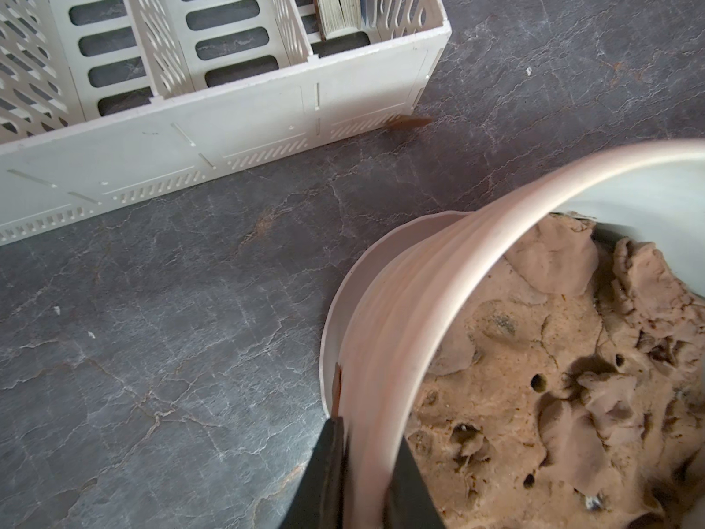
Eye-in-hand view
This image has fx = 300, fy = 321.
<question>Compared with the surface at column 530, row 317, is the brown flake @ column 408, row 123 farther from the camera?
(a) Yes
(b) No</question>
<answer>a</answer>
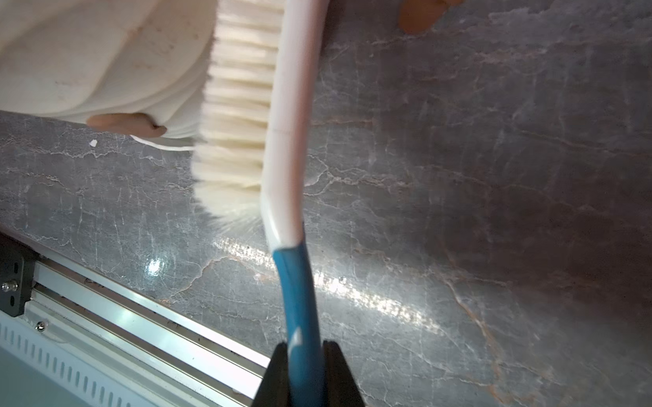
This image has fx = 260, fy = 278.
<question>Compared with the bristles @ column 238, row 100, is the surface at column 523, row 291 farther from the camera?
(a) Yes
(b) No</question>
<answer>a</answer>
